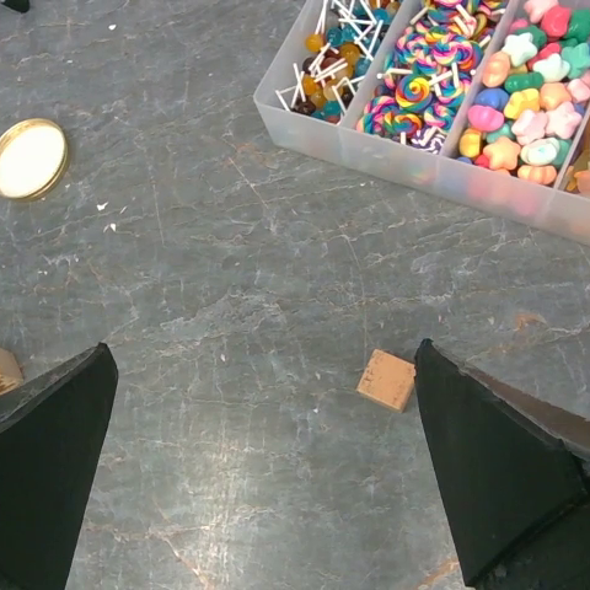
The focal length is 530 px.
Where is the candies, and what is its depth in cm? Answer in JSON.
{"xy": [513, 85], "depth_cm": 36.4}
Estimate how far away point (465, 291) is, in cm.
36.8
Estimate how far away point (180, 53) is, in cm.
50.0
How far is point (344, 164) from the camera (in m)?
0.413
